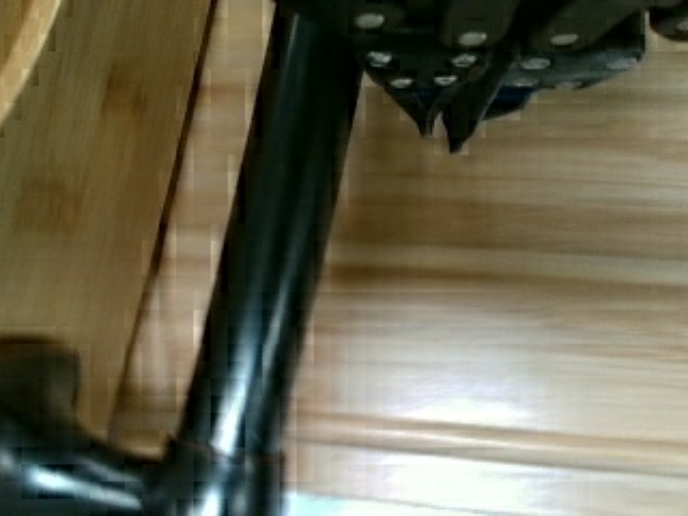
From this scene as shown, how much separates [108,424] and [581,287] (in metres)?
0.150

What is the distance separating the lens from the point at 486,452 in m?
0.197

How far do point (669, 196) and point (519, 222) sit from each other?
4.4 centimetres

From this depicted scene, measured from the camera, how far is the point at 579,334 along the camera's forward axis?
0.198m

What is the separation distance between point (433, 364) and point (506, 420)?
0.086 feet

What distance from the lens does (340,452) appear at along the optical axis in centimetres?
20.1

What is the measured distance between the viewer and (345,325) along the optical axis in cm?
20.5

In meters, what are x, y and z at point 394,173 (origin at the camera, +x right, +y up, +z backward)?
(0.016, 0.027, -0.210)

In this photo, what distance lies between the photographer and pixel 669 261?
0.199 meters

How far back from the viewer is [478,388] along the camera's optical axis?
199 mm

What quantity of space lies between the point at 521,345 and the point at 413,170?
0.062 metres

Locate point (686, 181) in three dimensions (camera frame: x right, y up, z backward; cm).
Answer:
(10.2, 2.3, -20.2)

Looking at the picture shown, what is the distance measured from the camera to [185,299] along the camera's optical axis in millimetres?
211

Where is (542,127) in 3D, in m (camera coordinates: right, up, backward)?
(0.061, 0.040, -0.208)

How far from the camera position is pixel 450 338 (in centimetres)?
20.2

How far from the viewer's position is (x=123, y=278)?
0.197 m

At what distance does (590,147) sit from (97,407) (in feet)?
0.551

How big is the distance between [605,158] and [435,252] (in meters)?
0.058
